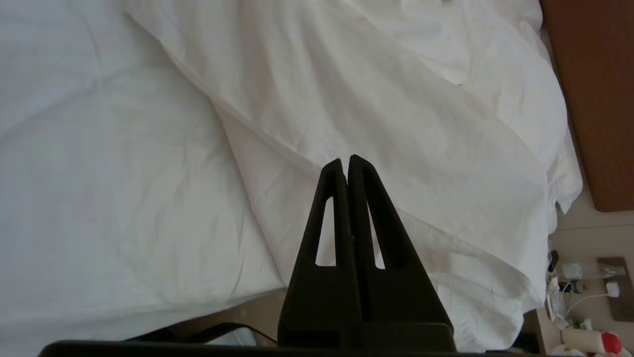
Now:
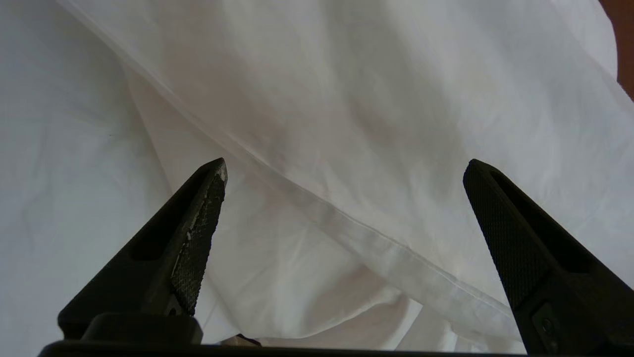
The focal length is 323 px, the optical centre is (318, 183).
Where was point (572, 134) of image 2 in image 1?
[457, 131]
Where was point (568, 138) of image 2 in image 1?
[455, 133]
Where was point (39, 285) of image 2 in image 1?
[185, 227]
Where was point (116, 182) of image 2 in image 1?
[218, 176]
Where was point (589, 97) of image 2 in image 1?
[462, 111]
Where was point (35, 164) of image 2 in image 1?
[185, 165]
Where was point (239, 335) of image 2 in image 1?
[283, 283]
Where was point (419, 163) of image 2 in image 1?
[375, 150]
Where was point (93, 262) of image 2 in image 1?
[208, 219]
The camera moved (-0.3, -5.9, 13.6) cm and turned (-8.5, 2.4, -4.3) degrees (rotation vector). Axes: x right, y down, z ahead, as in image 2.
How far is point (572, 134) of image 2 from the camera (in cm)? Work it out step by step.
Match in image 1: (457, 131)
Lens distortion: small
Without the rotation = (457, 131) rotated by (8.5, -2.4, 4.3) degrees = (451, 92)
Shift in x = 451 − 572 = -121 px
Pixels from centre = 451 − 318 = 133 px
Depth = (focal length × move right − pixels from centre × move ahead) ÷ shift = (323 × (-0.3) − 133 × 13.6) ÷ (-121) = (-96.9 − 1808.8) ÷ (-121) = -1905.7 ÷ (-121) = 15.7 cm
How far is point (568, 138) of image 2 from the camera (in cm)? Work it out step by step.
Match in image 1: (455, 133)
Lens distortion: small
Without the rotation = (455, 133) rotated by (8.5, -2.4, 4.3) degrees = (449, 94)
Shift in x = 449 − 568 = -119 px
Pixels from centre = 449 − 318 = 131 px
Depth = (focal length × move right − pixels from centre × move ahead) ÷ shift = (323 × (-0.3) − 131 × 13.6) ÷ (-119) = (-96.9 − 1781.6) ÷ (-119) = -1878.5 ÷ (-119) = 15.8 cm
